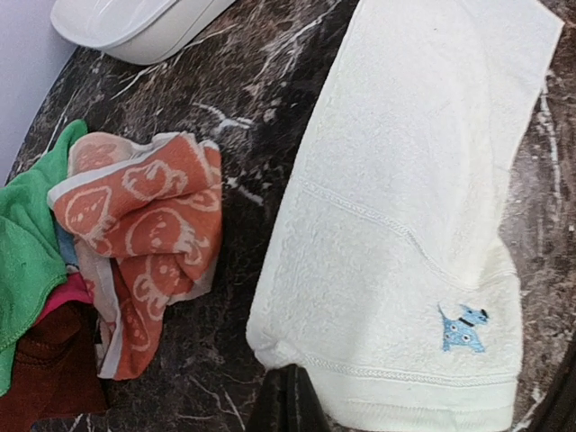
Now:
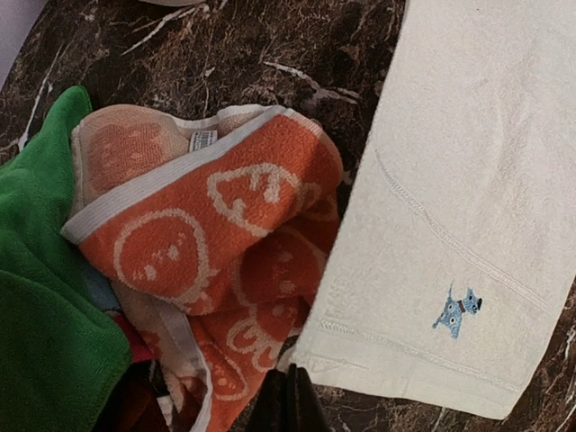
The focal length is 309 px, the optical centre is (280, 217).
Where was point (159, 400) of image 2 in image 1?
[96, 345]
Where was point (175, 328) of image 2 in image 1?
[104, 277]
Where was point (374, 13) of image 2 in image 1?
[277, 57]
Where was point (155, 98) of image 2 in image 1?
[125, 130]
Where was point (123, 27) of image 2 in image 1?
[114, 79]
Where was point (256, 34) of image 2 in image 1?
[191, 83]
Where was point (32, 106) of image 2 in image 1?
[53, 132]
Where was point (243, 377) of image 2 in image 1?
[145, 326]
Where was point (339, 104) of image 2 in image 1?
[236, 130]
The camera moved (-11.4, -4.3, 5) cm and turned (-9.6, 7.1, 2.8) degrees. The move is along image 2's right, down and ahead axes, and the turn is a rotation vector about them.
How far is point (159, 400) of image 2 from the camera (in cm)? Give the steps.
In image 1: (96, 345)
Lens distortion: too large to triangulate
Depth by eye ~ 19.3 cm
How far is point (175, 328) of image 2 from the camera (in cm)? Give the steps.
In image 1: (104, 277)
Lens distortion: too large to triangulate
Depth by eye ~ 16.6 cm
